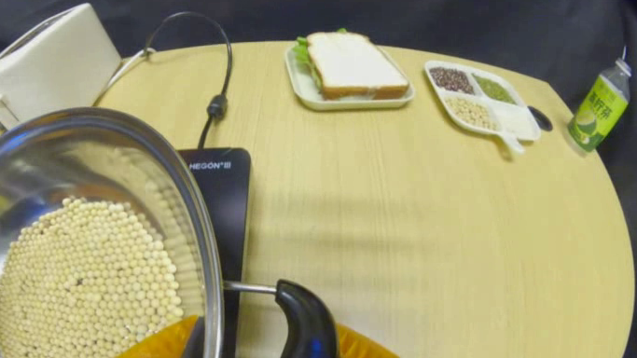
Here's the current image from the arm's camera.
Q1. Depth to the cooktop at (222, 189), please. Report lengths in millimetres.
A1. The camera is 209 millimetres from the cooktop at (222, 189).

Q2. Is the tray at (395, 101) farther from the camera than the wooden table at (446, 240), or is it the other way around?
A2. Farther: the tray

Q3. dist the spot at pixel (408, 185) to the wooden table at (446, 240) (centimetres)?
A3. I'd say 7 centimetres.

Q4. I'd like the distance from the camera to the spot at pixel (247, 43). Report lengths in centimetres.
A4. Close to 46 centimetres.

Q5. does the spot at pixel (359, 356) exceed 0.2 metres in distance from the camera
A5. no

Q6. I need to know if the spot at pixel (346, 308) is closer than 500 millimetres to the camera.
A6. yes

